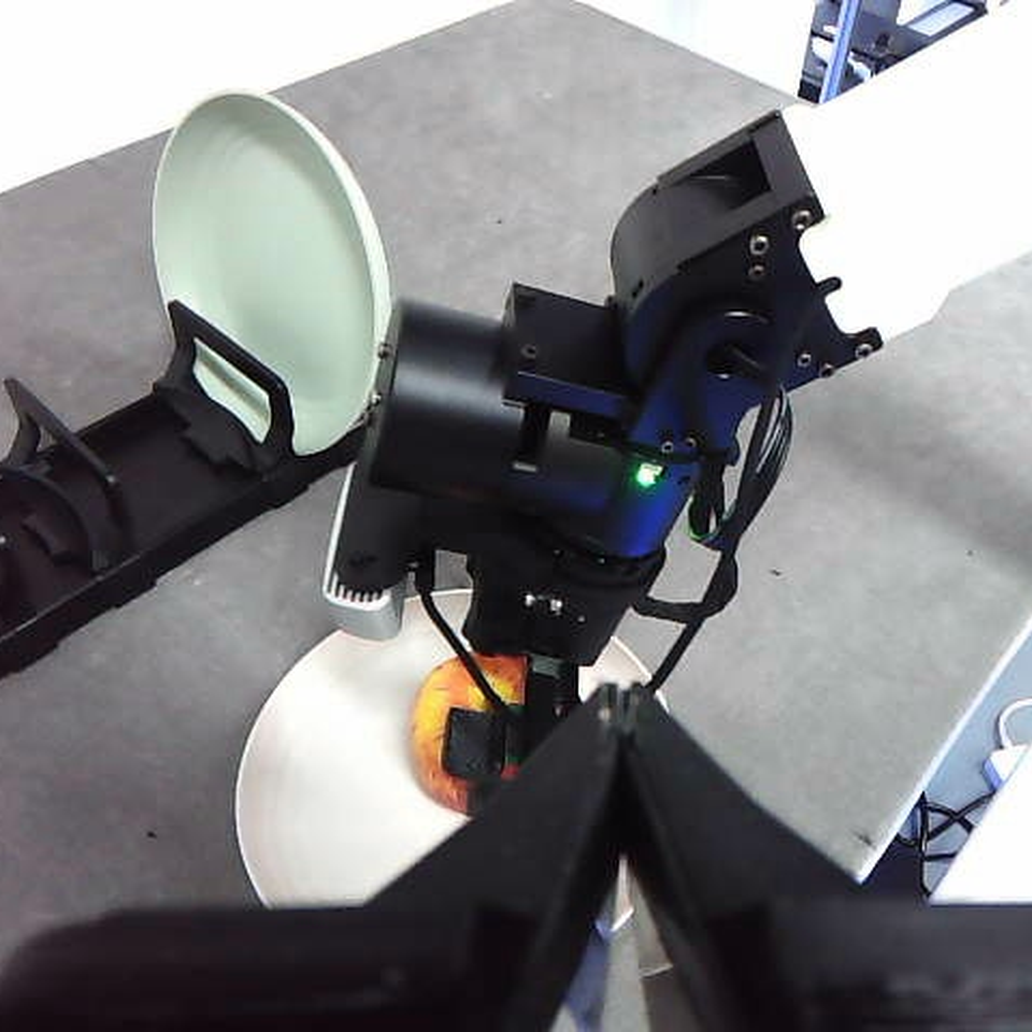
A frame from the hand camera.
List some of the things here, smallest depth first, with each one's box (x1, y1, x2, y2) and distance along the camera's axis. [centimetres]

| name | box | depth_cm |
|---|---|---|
| white plate | [236, 600, 647, 907] | 45.0 |
| white plate | [153, 92, 391, 454] | 56.6 |

